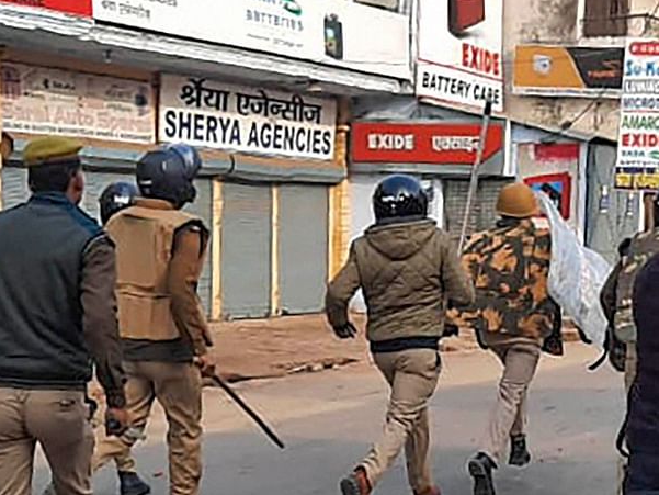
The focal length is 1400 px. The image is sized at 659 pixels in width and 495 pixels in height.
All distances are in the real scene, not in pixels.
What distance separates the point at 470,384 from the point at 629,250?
26.5 ft

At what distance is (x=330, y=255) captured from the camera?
23162 millimetres

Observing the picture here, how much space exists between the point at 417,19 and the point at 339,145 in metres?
2.43

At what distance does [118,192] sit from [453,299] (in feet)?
7.86

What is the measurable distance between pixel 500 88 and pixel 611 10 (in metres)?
3.60

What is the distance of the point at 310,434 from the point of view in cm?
1074

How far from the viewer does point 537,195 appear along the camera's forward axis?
815cm

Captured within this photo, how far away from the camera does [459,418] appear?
1155cm

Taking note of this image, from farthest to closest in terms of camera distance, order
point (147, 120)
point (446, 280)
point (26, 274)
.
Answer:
point (147, 120)
point (446, 280)
point (26, 274)

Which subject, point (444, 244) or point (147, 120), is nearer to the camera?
point (444, 244)

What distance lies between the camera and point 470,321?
26.9 feet

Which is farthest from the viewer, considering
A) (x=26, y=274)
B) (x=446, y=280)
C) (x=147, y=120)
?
(x=147, y=120)

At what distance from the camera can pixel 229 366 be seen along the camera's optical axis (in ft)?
52.3

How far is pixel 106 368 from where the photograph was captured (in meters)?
5.17

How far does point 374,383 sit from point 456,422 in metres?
3.27

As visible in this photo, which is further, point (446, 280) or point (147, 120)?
point (147, 120)

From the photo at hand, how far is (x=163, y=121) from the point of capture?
65.1 feet

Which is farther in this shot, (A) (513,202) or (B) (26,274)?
(A) (513,202)

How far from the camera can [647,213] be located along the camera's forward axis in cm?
2442

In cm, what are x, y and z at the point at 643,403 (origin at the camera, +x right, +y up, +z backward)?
(93, -46, -405)

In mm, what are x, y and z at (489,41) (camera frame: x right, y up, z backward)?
(2989, 3808, -25876)

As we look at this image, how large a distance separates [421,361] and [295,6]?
1419 cm

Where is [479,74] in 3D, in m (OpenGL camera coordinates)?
(2.77, 3.16, -25.51)
